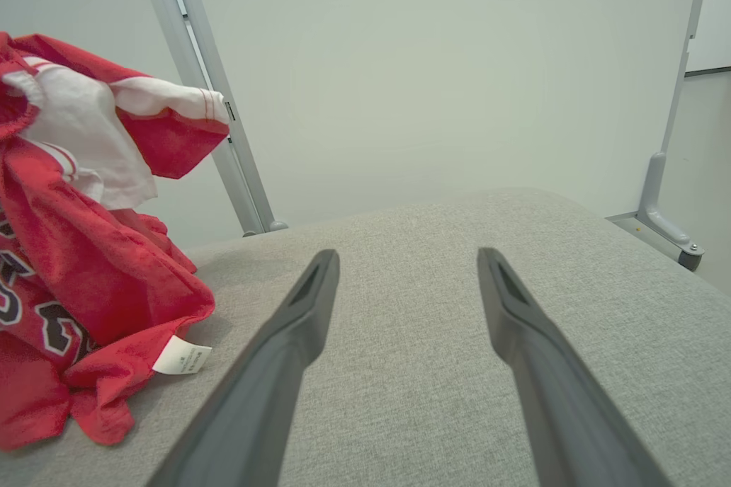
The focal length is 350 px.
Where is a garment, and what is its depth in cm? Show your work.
Pixel: (49, 260)
Edge pixels: (86, 52), (86, 435)
Apparent size = 435 - 52 = 383 px
Physical size ≈ 25.9 cm
Depth = focal length * physical size / apparent size = 350 * 25.9 / 383 = 23.7 cm
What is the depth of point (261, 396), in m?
0.06
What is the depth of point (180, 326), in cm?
24.9
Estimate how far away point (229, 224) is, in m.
0.76
